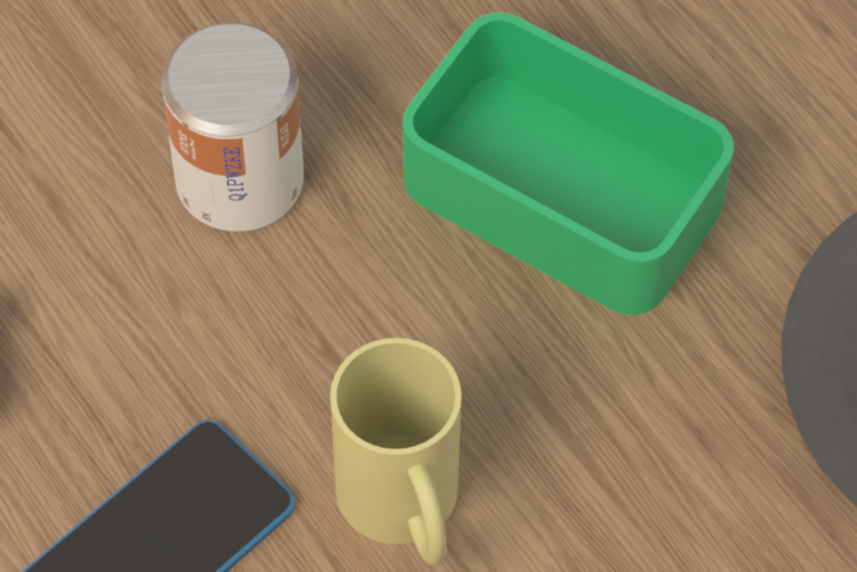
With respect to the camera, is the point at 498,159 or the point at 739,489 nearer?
the point at 739,489

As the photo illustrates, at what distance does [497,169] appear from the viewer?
157.8 centimetres

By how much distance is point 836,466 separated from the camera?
4.822 ft

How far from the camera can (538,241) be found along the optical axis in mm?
1523

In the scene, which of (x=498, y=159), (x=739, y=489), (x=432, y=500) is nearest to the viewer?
(x=432, y=500)

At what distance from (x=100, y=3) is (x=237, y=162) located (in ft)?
0.663

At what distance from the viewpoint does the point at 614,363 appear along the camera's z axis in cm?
152.0

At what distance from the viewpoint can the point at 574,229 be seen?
1.491 metres

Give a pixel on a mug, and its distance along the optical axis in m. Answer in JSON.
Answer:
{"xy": [395, 415], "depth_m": 1.472}

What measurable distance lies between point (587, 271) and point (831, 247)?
0.461 ft

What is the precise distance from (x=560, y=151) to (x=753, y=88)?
0.410 feet

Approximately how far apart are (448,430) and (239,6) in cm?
37.6

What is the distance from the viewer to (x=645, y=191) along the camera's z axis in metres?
1.571

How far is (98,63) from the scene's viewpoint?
1.616m

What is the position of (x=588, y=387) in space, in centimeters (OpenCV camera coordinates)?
(8.9, 5.6, 151.2)

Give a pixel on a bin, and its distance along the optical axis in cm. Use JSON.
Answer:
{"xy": [565, 162], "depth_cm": 158.1}

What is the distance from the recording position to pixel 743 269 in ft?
5.085

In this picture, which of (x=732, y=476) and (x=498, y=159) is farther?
(x=498, y=159)

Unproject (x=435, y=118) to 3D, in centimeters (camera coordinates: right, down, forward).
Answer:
(0.4, -9.6, 156.8)
